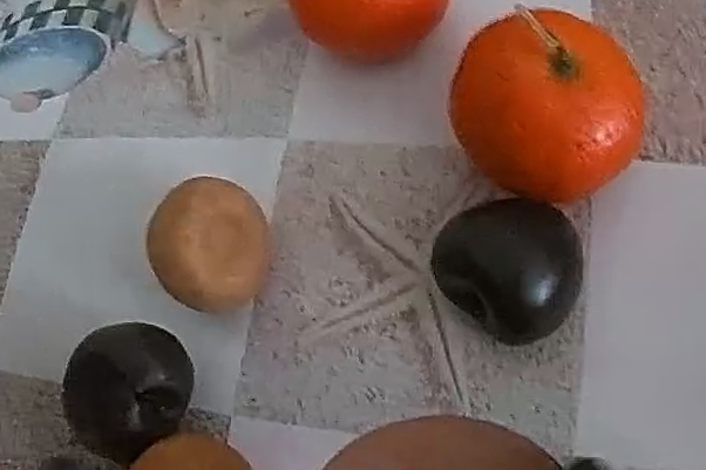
Q1. Quick one: in the image, is the round brown fruit seen at (x=205, y=242) down or up from the dark fruit seen at (x=128, y=380)?
A1. up

Q2. Is the round brown fruit seen at (x=205, y=242) wider than 0.01 m in width? True or false?
A2. true

